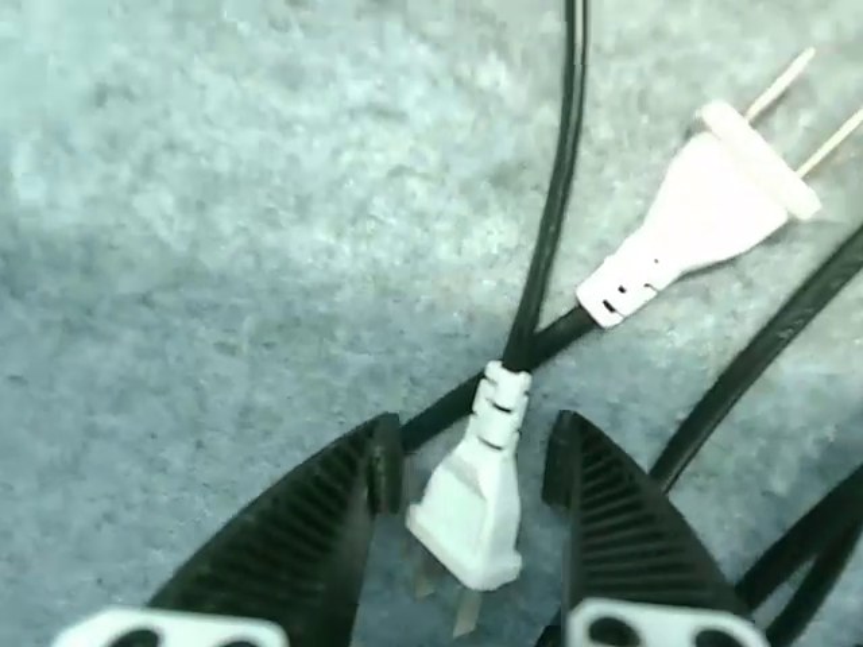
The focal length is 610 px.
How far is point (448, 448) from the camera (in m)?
0.124
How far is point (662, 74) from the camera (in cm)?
10.1
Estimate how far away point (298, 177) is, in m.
0.111
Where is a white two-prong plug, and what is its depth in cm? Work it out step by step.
Position in the image: (465, 518)
Opposite edges: (423, 495), (519, 500)
Span in the image = sqrt((519 - 423)^2 + (500 - 495)^2) = 96 px
Actual span ≈ 1.8 cm
Depth = focal length * actual span / span in the image = 610 * 1.8 / 96 = 11.4 cm
